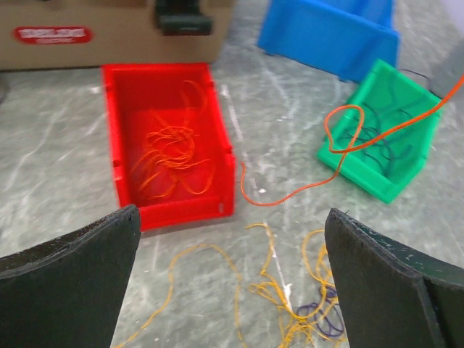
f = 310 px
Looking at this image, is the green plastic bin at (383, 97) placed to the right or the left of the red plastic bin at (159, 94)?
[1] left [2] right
2

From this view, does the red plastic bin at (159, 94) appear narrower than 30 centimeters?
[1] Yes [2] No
1

